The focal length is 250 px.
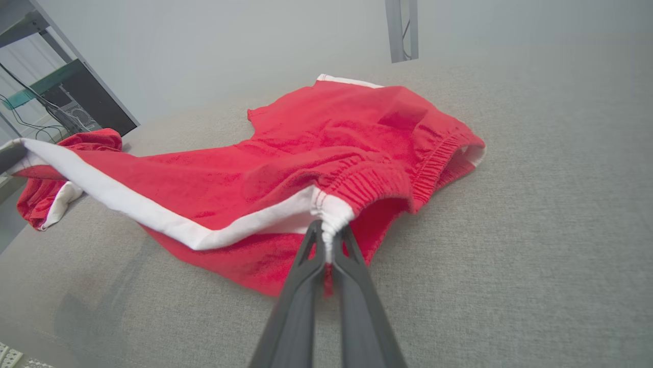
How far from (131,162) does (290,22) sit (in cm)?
62.2

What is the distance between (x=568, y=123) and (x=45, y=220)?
26.71 inches

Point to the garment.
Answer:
(306, 153)

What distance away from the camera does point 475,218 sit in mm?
186

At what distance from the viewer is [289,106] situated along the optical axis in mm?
359

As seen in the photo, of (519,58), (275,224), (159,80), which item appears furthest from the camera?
(159,80)

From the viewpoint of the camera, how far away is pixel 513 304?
149 mm

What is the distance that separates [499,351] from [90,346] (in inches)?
12.45

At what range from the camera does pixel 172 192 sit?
0.186 meters

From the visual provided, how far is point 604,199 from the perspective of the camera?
6.59 inches

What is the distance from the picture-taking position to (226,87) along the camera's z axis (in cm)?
79.8

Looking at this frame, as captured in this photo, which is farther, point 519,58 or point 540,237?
point 519,58

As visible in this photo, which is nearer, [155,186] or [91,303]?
[155,186]

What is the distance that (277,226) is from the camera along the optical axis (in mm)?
146

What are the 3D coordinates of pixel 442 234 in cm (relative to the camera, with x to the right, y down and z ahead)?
(8.6, 2.2, 18.5)

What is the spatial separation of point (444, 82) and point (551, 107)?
12.6cm

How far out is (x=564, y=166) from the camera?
0.191 m

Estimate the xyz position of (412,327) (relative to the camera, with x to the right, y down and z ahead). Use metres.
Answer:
(0.055, 0.078, 0.158)
